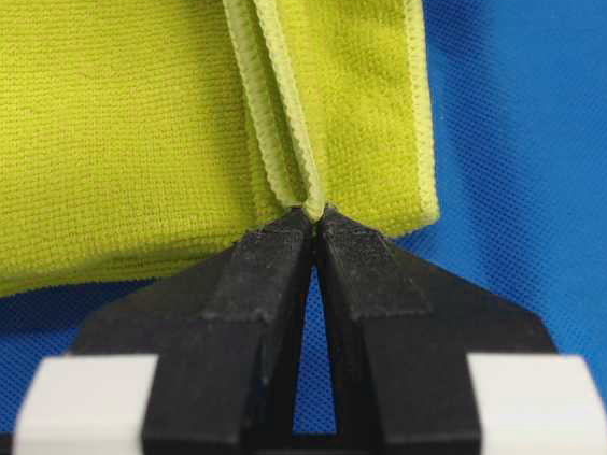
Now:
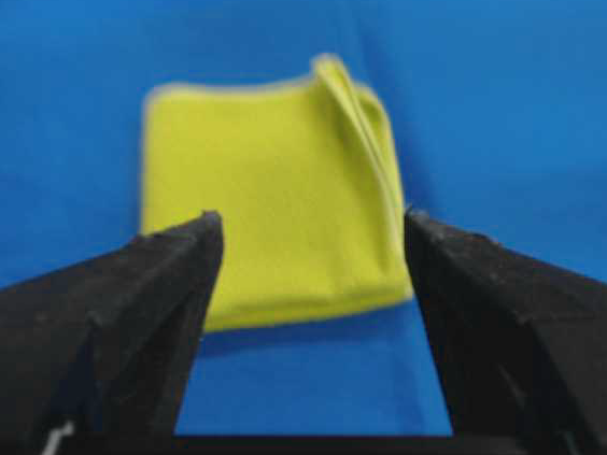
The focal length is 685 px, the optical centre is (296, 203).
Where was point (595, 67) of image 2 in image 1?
out of view
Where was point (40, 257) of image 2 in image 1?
out of view
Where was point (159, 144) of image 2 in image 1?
out of view
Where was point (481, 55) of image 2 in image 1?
out of view
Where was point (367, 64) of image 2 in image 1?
out of view
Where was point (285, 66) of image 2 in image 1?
out of view
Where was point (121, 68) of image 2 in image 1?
out of view
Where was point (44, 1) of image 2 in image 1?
out of view
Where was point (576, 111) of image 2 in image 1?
out of view
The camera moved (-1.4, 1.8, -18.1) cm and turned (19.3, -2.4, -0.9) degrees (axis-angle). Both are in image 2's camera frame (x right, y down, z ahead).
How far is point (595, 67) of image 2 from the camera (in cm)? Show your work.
In image 1: out of view, so can't triangulate
Estimated depth ≈ 41.1 cm
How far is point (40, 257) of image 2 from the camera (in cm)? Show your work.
In image 1: out of view, so can't triangulate
Estimated depth ≈ 38.4 cm
